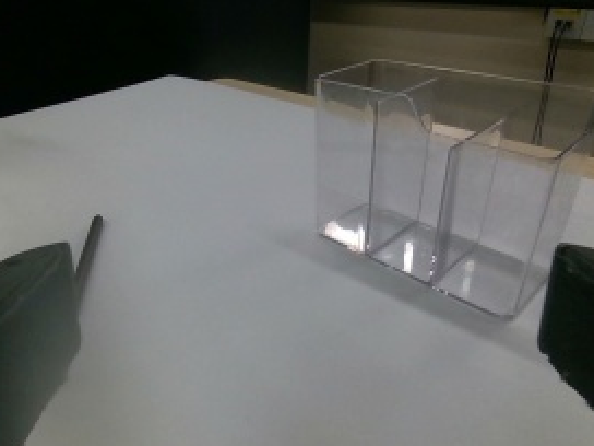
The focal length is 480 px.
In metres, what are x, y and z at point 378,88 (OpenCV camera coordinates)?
(0.050, -0.082, 0.295)

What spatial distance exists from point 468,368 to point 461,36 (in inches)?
57.84

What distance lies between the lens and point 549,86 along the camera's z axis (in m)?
0.229

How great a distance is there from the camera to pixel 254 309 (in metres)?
0.247

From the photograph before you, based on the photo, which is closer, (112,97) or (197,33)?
(112,97)

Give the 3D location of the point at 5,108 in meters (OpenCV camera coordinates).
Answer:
(-0.563, -0.222, 0.875)

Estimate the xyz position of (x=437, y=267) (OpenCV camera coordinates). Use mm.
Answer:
(73, 23, 252)

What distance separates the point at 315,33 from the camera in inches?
70.80

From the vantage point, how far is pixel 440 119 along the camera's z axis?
0.275 meters

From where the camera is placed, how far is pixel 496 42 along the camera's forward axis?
4.654 feet

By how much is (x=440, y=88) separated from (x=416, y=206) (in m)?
0.072

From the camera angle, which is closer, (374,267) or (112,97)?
(374,267)

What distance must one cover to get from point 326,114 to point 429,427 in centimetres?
16.3

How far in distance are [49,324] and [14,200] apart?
0.343m

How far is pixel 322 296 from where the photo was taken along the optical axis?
25.6cm

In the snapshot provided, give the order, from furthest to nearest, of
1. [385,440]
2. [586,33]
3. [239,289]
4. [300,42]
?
1. [300,42]
2. [586,33]
3. [239,289]
4. [385,440]

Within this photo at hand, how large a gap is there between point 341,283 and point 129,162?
249 millimetres

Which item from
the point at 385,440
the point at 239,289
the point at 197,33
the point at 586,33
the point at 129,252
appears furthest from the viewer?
the point at 586,33

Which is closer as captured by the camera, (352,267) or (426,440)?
(426,440)

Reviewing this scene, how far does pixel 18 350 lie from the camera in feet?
0.214

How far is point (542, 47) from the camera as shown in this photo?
4.424ft

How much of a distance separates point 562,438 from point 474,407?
31 millimetres

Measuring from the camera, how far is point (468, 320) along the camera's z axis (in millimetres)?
239
